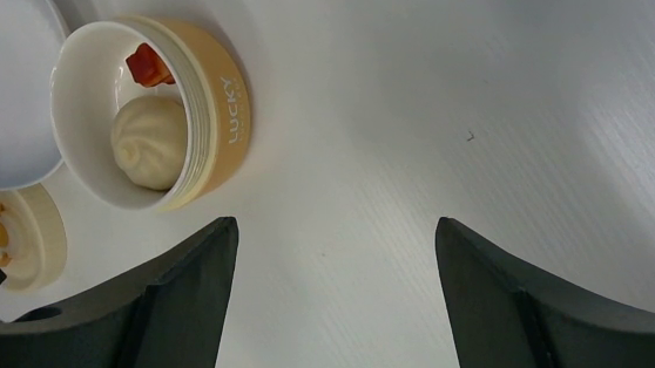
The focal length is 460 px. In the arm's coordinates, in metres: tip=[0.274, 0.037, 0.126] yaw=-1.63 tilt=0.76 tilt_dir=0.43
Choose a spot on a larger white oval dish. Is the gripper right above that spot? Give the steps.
Larger white oval dish: pixel (13, 32)
Going straight down, the gripper lands at: (423, 162)
Error right in the image ≈ -0.314 m
Error up in the image ≈ 0.082 m
Image right, in the arm's axes = (cos(yaw), sin(yaw)) = (cos(-1.63), sin(-1.63)) = (-0.059, -0.998)
Image up, in the arm's axes = (-sin(yaw), cos(yaw)) = (0.998, -0.059)
Move = error right * image right + error up * image up = -0.314 * (-0.059, -0.998) + 0.082 * (0.998, -0.059) = (0.100, 0.309) m
New position = tip + move = (0.274, 0.037) + (0.100, 0.309) = (0.374, 0.346) m
Distance to move = sqrt(0.100^2 + 0.309^2) = 0.325 m
Lined up (within 0.02 m)? 0.325 >= 0.02, so no
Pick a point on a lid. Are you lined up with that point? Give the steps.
Lid: pixel (13, 229)
Going straight down, the gripper lands at: (423, 162)
Error right in the image ≈ -0.343 m
Error up in the image ≈ -0.078 m
Image right, in the arm's axes = (cos(yaw), sin(yaw)) = (cos(-1.63), sin(-1.63)) = (-0.059, -0.998)
Image up, in the arm's axes = (-sin(yaw), cos(yaw)) = (0.998, -0.059)
Move = error right * image right + error up * image up = -0.343 * (-0.059, -0.998) + (-0.078) * (0.998, -0.059) = (-0.058, 0.347) m
New position = tip + move = (0.274, 0.037) + (-0.058, 0.347) = (0.216, 0.384) m
Distance to move = sqrt((-0.058)^2 + 0.347^2) = 0.352 m
Lined up (within 0.02 m)? 0.352 >= 0.02, so no
